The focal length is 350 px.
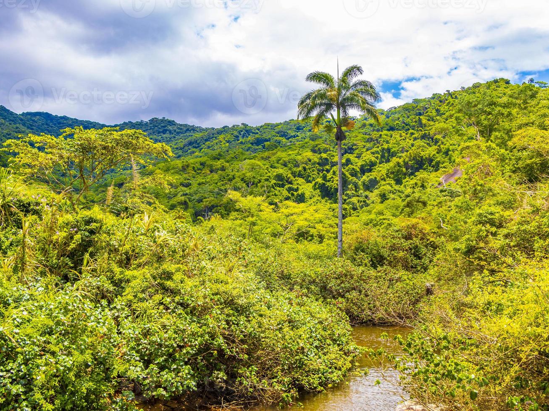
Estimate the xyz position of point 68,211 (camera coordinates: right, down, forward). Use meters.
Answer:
(-5.05, 0.14, 8.68)

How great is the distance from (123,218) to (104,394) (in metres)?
5.55

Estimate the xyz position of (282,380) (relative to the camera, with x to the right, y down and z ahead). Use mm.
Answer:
(183, 3779, 7596)

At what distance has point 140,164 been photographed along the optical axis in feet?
60.6

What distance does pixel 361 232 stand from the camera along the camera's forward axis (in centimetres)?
2146

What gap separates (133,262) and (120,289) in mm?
774

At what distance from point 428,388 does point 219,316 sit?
3.80 m

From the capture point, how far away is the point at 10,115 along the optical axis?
79.7m

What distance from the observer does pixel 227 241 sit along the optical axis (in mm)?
11839

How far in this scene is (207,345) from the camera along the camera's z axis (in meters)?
6.84

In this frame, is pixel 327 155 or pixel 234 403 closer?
pixel 234 403

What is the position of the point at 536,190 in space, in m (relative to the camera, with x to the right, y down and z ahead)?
(9.73, -0.55, 12.97)

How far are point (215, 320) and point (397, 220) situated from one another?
1858cm

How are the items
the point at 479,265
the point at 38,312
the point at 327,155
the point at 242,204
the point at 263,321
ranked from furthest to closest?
the point at 327,155
the point at 242,204
the point at 479,265
the point at 263,321
the point at 38,312

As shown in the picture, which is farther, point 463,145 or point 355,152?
point 355,152

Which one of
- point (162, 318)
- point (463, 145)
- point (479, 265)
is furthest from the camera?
point (463, 145)

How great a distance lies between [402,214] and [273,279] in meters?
18.2

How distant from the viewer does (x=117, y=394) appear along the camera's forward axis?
6.16 meters

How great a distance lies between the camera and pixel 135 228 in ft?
27.1

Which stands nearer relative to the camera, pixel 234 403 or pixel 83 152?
pixel 234 403

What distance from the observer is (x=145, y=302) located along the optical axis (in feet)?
21.3

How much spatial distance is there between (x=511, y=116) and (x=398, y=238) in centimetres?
1375

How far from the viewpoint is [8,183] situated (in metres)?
8.39
